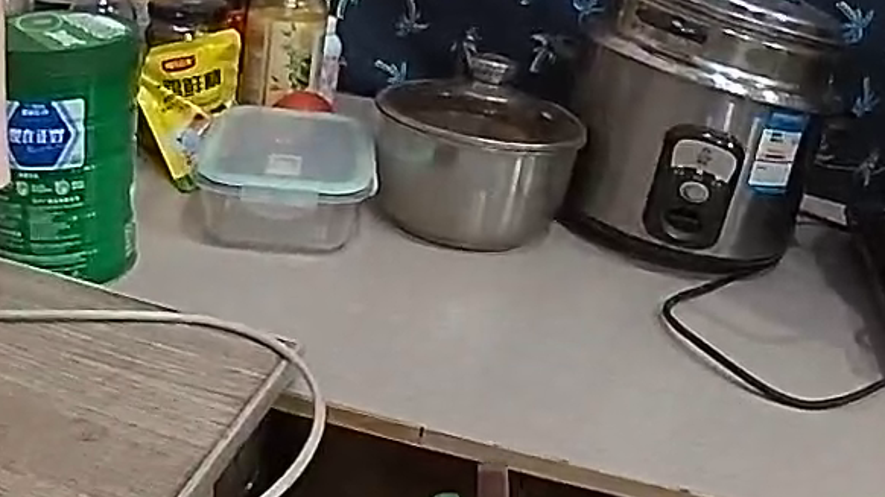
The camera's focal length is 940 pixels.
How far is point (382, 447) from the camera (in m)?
0.602
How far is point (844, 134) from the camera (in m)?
1.030
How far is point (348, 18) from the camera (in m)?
1.101
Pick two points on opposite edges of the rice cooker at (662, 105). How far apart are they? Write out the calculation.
Actual size: about 22.5 cm
Opposite edges: (578, 79), (814, 153)
Size in the image = sqrt((814 - 578)^2 + (153 - 79)^2) = 247 px
